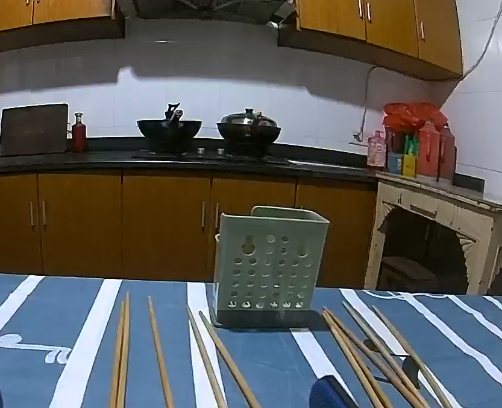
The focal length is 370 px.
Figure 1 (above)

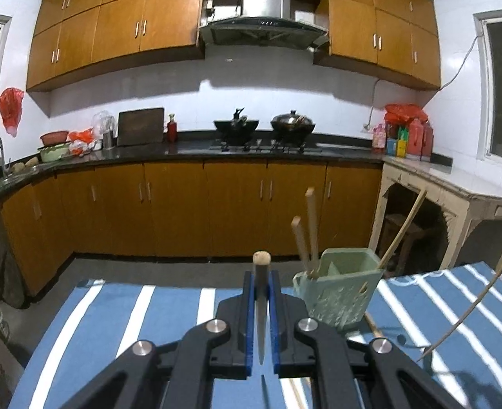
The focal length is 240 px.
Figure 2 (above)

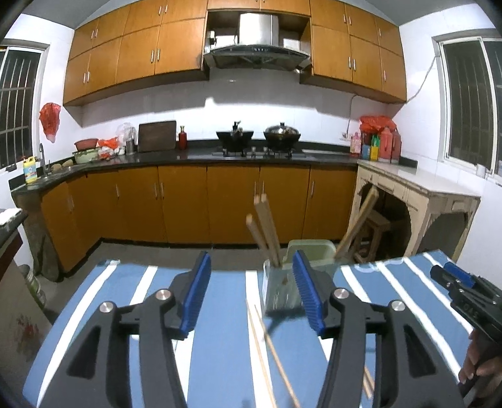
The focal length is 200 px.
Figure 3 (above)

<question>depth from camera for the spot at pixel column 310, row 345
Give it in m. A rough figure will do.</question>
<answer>0.3m</answer>
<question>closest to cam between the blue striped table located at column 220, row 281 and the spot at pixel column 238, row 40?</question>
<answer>the blue striped table located at column 220, row 281</answer>
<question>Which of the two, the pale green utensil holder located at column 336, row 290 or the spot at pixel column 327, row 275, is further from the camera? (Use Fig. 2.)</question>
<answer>the spot at pixel column 327, row 275</answer>
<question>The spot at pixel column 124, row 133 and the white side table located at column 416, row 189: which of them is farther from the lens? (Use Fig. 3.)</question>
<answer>the spot at pixel column 124, row 133</answer>
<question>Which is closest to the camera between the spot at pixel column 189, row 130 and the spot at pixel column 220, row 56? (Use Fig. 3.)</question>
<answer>the spot at pixel column 220, row 56</answer>
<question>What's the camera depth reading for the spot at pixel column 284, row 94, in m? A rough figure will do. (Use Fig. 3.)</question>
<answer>1.7m</answer>
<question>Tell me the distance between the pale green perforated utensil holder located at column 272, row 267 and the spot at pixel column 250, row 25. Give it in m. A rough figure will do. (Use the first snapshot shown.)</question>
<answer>2.0m</answer>
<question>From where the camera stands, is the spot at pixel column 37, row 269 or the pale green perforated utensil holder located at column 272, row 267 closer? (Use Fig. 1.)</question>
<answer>the pale green perforated utensil holder located at column 272, row 267</answer>
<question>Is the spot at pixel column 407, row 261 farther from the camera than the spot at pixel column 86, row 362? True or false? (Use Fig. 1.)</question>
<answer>true</answer>
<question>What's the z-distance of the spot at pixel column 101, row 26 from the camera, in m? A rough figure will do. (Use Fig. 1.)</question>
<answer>1.7m</answer>
